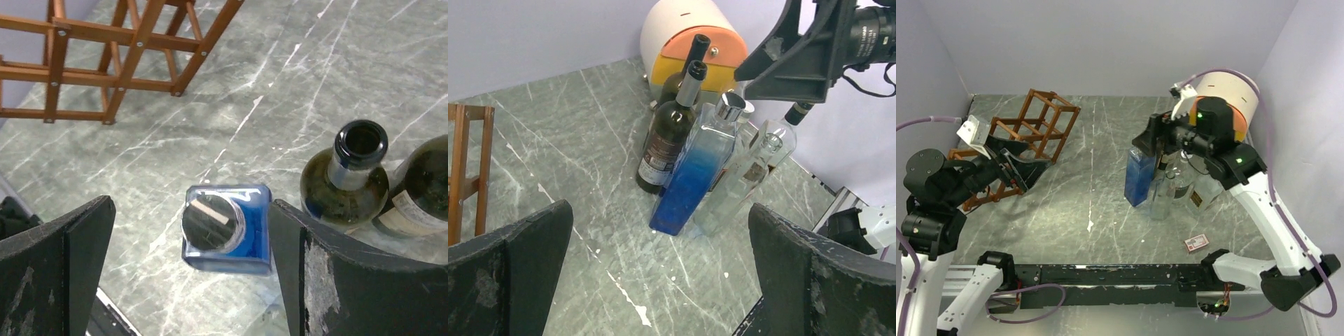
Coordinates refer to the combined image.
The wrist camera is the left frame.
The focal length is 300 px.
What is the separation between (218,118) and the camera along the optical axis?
54.1 cm

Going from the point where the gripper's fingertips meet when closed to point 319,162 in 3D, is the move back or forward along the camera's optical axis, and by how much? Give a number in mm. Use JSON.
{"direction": "forward", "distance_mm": 126}

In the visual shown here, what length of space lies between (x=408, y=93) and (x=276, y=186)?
0.238m

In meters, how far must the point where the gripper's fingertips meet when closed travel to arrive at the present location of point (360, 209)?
0.174

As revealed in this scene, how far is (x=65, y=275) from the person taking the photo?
96 millimetres

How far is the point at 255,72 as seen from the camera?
0.550 meters

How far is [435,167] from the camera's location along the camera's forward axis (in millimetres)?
252

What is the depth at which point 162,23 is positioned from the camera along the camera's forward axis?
0.642 metres

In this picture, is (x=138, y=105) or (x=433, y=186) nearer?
(x=433, y=186)

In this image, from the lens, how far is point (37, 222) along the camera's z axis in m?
0.571

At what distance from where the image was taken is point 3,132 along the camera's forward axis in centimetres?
67.4

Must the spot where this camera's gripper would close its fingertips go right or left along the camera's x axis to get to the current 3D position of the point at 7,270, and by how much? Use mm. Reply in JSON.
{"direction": "left", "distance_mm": 33}

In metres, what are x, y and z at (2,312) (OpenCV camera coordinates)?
(-0.050, 0.033, 0.065)

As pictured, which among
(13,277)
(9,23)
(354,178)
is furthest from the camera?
(9,23)

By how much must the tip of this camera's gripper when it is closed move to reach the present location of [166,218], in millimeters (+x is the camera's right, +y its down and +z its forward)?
(-81, 68, 362)

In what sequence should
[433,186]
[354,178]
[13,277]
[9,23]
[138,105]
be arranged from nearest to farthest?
[13,277]
[354,178]
[433,186]
[9,23]
[138,105]

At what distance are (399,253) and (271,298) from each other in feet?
0.591

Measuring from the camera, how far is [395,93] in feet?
1.565

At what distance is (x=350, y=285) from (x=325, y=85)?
19.25 inches

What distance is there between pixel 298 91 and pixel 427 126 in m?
0.191

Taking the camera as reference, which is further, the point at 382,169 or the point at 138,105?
the point at 138,105

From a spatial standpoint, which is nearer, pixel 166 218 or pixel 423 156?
pixel 423 156

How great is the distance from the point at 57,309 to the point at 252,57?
1.771ft

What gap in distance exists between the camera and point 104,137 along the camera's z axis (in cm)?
59.3

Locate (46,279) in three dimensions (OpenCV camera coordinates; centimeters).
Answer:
(-5.1, 3.2, 8.3)

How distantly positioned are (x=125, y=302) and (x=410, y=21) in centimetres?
64.7

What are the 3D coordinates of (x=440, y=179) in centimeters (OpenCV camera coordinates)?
(16.9, 0.9, 24.9)
